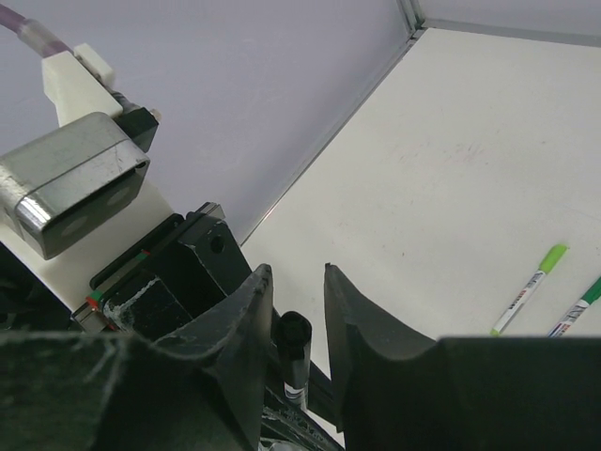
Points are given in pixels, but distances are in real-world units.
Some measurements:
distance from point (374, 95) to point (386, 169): 0.20m
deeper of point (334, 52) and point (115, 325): point (334, 52)
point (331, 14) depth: 0.71m
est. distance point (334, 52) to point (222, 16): 0.25m
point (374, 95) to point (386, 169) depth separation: 0.11m
